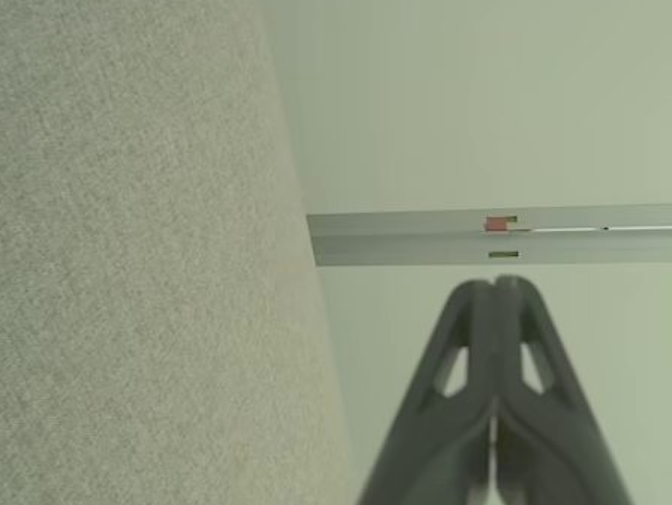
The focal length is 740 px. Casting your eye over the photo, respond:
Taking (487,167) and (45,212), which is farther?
(487,167)

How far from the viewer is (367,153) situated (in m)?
0.817

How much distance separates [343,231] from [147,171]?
1.913 feet

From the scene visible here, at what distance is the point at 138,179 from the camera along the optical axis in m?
0.293

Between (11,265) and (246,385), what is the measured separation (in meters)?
0.170

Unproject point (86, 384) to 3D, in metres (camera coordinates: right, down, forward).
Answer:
(-0.081, 0.044, 0.260)

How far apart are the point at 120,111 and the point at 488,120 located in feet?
1.781

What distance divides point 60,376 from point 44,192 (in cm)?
5.8

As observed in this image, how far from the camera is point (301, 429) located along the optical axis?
1.503 ft

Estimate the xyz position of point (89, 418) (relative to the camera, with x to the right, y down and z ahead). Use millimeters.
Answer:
(-80, 55, 261)

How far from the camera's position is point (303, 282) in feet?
1.564

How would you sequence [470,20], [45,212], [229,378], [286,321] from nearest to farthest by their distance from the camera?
[45,212] < [229,378] < [286,321] < [470,20]

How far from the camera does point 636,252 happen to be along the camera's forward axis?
30.87 inches

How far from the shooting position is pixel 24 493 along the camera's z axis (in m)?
0.234

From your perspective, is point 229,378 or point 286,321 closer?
point 229,378

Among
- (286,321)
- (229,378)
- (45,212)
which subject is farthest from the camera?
(286,321)

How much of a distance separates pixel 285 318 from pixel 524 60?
427 millimetres

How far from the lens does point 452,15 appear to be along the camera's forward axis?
71.6 cm

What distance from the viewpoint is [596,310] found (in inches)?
32.91

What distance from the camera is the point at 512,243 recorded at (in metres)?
0.825

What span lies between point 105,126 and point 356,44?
20.48 inches

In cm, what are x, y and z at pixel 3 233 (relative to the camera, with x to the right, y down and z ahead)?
(-9.3, -0.6, 22.8)

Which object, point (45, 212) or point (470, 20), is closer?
point (45, 212)
